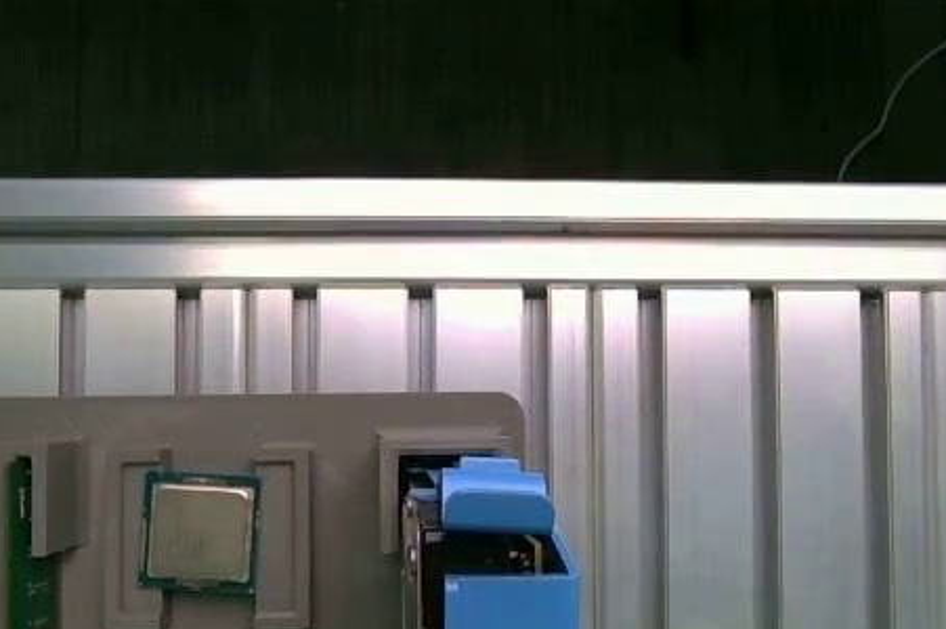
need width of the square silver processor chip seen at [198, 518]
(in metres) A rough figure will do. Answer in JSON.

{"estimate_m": 0.03}

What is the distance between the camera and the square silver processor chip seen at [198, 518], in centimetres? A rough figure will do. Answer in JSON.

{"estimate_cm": 26}

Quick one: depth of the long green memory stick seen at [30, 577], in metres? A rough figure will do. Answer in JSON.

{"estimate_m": 0.25}

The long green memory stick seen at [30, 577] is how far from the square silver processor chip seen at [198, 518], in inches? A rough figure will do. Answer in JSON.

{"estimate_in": 2}

